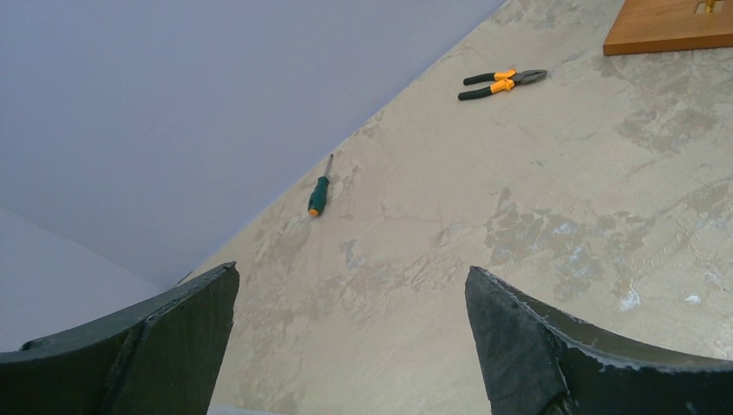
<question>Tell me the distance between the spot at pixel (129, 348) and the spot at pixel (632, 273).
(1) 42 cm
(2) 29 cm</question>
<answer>1</answer>
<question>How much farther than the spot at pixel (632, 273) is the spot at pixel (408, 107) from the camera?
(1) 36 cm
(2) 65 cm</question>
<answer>1</answer>
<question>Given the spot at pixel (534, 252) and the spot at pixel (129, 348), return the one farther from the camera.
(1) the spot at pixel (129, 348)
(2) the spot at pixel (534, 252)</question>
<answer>2</answer>
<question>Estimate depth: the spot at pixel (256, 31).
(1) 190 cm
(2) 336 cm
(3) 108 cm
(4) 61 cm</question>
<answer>4</answer>
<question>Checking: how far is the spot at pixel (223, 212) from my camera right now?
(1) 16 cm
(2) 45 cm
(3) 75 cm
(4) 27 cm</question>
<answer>3</answer>
